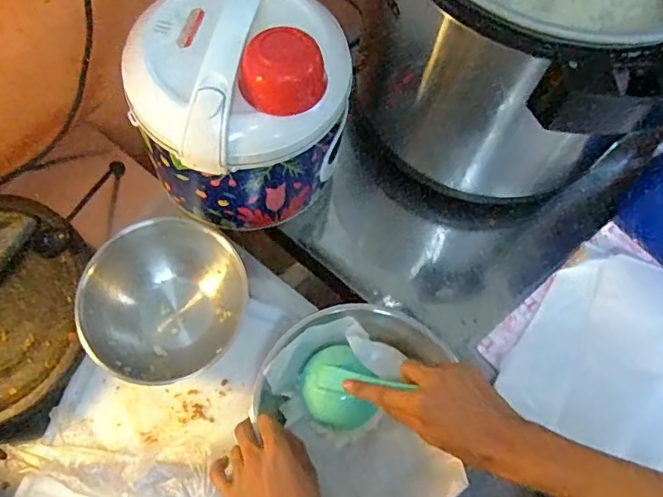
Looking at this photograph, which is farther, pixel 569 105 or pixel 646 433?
pixel 646 433

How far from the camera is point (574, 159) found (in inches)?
31.09

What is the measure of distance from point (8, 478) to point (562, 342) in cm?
71.4

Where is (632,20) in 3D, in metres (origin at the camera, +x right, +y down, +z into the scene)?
(0.372, -0.284, 0.720)

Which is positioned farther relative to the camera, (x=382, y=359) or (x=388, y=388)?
(x=382, y=359)

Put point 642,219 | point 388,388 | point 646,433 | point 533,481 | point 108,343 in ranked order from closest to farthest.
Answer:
point 533,481 → point 388,388 → point 108,343 → point 646,433 → point 642,219

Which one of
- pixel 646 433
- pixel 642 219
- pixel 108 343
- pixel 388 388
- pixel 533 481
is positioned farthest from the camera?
pixel 642 219

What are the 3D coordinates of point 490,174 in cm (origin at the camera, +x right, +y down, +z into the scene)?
(23.1, -10.8, 83.2)

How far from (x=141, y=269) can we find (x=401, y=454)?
371 mm

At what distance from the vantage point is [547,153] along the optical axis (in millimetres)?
796

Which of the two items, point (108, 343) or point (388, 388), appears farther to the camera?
point (108, 343)

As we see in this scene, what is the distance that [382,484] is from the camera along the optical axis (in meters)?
0.61

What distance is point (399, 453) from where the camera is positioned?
64.1 centimetres

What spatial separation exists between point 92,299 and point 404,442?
0.40m

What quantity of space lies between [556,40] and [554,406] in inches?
16.83

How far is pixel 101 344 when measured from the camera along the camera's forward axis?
2.045ft

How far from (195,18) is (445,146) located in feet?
1.34

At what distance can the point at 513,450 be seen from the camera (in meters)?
0.51

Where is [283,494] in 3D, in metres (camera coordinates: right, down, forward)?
(-0.046, 0.233, 0.522)

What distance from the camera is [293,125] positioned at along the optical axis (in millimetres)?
637

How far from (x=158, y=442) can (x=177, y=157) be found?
1.084 ft

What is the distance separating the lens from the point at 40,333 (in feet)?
2.12

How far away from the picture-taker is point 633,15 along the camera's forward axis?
0.72 metres
